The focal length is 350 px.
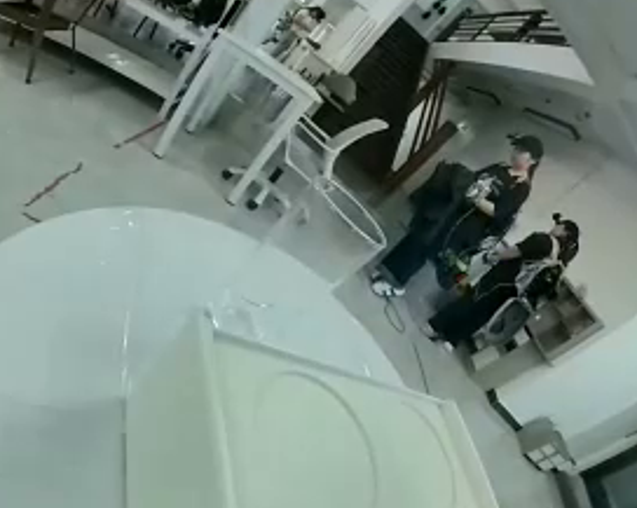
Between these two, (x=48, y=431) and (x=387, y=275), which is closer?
(x=48, y=431)

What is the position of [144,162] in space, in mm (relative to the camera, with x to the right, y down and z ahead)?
(-874, -525, 1775)

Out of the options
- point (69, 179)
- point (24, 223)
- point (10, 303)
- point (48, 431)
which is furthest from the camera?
point (69, 179)

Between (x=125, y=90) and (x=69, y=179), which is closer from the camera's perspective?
(x=69, y=179)

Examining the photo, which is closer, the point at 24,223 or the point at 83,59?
the point at 24,223

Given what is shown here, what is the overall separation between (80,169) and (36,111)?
1.715 ft

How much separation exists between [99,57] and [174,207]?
1494mm

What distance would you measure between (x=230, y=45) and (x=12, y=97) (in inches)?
44.25

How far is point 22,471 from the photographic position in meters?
0.105

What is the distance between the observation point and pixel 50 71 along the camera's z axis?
186.2 cm

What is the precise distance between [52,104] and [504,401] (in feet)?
14.863

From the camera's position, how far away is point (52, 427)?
0.131m

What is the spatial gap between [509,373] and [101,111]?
399.4cm

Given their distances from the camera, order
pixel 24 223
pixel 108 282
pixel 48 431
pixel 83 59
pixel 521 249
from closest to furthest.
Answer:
1. pixel 48 431
2. pixel 108 282
3. pixel 24 223
4. pixel 83 59
5. pixel 521 249

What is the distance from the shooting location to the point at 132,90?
7.782ft

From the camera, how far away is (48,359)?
15.6 cm

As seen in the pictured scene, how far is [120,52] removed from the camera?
245.2cm

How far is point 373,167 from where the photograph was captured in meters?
5.325

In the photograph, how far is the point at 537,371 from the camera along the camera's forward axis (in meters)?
3.317

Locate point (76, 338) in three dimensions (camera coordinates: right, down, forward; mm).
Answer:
(-146, 44, 178)

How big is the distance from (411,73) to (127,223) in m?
6.888

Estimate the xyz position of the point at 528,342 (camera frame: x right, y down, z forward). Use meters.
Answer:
(2.057, 0.727, 3.338)

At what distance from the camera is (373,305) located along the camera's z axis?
2689 millimetres
